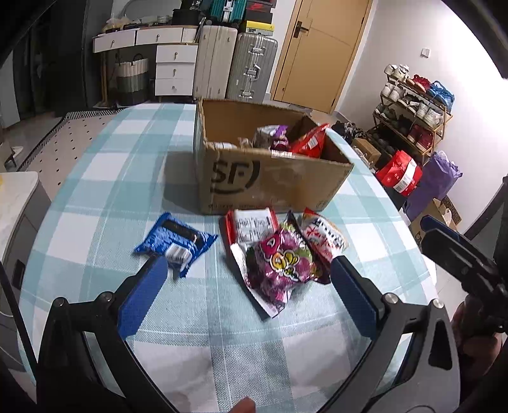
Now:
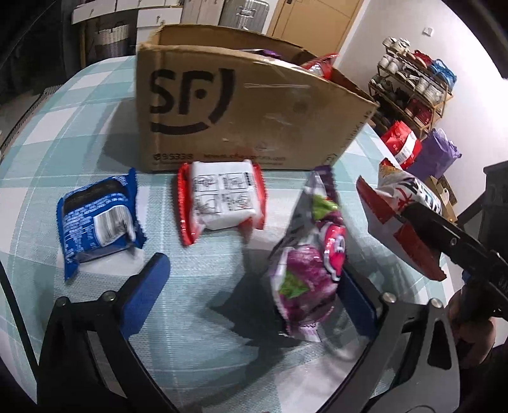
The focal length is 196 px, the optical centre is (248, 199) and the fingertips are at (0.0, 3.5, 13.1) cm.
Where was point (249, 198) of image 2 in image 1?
[269, 232]
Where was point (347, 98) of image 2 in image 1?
[329, 167]
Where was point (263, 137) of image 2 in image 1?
[276, 194]
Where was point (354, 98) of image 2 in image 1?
[334, 166]
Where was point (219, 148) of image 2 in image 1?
[250, 201]
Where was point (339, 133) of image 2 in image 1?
[325, 188]
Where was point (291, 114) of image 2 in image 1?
[293, 181]
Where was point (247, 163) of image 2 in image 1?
[267, 210]
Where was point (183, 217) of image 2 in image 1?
[231, 243]
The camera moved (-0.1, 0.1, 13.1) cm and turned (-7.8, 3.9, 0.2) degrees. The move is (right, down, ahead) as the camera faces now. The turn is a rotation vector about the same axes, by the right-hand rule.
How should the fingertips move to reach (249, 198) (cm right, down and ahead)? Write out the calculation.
Match in image 1: (269, 232)
Lens distortion: small
Without the rotation = (269, 232) rotated by (7.8, -3.9, -0.2) degrees = (255, 205)
Disparity in y = 205 - 198 = 7 px, too small to triangulate
Depth by eye ≈ 12.6 cm
Right of the camera = (x - centre x) × depth / focal length = (249 - 248) × 12.6 / 196 = 0.1 cm
Down from the camera = (y - centre y) × depth / focal length = (198 - 199) × 12.6 / 196 = -0.1 cm
Offset = (right, down, depth) - fingertips = (0.1, -0.1, 12.6) - (0.0, 3.5, 13.1) = (0.1, -3.6, -0.5) cm
Between the fingers? no
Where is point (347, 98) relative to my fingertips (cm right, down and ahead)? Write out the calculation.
Match in image 1: (329, 167)
Lens distortion: too large to triangulate
Depth by eye ≈ 12.1 cm
Right of the camera ≈ 7.5 cm
Down from the camera ≈ -7.6 cm
Offset = (right, down, depth) - fingertips = (7.5, -7.6, 12.1) - (0.0, 3.5, 13.1) = (7.5, -11.1, -1.0) cm
Between the fingers? no
